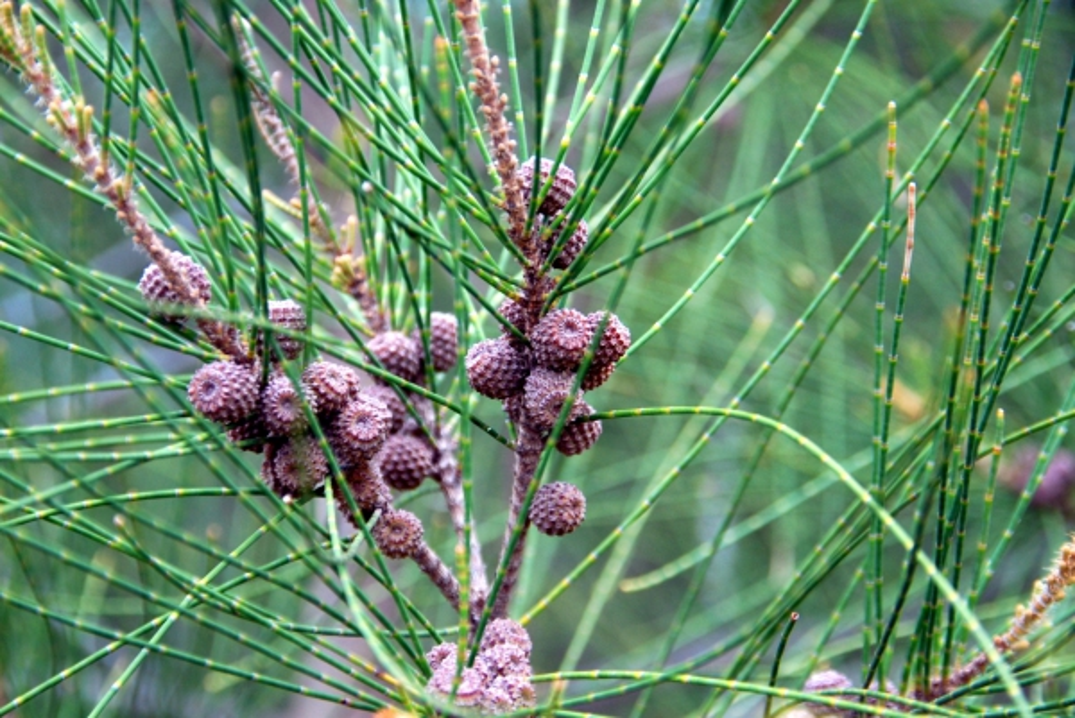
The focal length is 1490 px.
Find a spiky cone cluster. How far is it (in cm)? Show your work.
Position in the image: (404, 425)
Edges: (398, 489), (434, 312)
Size in the image = sqrt((434 - 398)^2 + (489 - 312)^2) = 181 px
Physical size: about 3.0 cm
Depth = focal length * physical size / size in the image = 1490 * 3.0 / 181 = 24.7 cm
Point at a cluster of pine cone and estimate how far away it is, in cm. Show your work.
Position in the image: (325, 400)
Edges: (138, 285), (429, 475)
Size in the image = sqrt((429 - 138)^2 + (475 - 285)^2) = 348 px
Physical size: about 5.1 cm
Depth = focal length * physical size / size in the image = 1490 * 5.1 / 348 = 21.8 cm
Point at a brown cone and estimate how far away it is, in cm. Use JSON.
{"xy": [224, 391], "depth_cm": 21.0}
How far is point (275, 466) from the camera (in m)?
0.220
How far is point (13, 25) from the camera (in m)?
0.201
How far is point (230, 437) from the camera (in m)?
0.221
